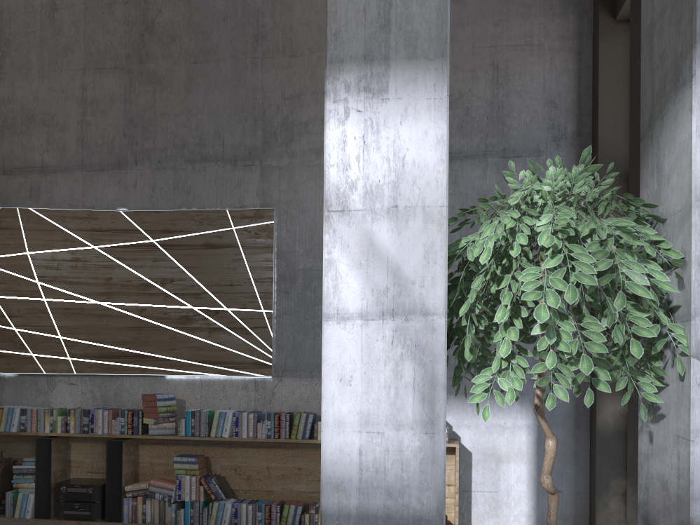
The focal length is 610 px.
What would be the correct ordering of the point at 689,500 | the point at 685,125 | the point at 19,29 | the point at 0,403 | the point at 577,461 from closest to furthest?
the point at 689,500 < the point at 685,125 < the point at 577,461 < the point at 0,403 < the point at 19,29

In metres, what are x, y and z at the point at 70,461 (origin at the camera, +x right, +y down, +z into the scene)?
(-2.63, 1.85, 5.57)

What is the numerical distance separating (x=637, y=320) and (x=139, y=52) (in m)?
5.52

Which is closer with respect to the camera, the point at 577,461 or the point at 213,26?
the point at 577,461

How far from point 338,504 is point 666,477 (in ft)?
3.63

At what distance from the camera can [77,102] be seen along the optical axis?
6.12m

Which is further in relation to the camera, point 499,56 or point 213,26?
point 213,26

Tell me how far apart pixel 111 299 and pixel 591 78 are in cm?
463

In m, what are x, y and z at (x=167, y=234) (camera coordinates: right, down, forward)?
(-1.68, -0.25, 5.76)

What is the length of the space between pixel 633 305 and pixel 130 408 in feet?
15.9

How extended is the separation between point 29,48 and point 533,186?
590 cm

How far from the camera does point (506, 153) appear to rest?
5.48 meters

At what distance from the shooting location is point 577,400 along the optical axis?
506 centimetres

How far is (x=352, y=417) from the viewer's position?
1.95m

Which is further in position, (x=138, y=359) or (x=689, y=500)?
(x=138, y=359)

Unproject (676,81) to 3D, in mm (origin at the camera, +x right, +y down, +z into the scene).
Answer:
(1068, -583, 2118)

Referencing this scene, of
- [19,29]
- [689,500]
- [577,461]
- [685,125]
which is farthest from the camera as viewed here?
[19,29]

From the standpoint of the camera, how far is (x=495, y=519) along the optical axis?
196 inches

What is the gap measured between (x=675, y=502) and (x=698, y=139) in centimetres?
114

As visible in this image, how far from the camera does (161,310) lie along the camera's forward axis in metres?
5.63

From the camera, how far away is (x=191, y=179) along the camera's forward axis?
584 cm

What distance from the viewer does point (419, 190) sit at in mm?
2043

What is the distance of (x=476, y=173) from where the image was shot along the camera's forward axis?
5.49 meters
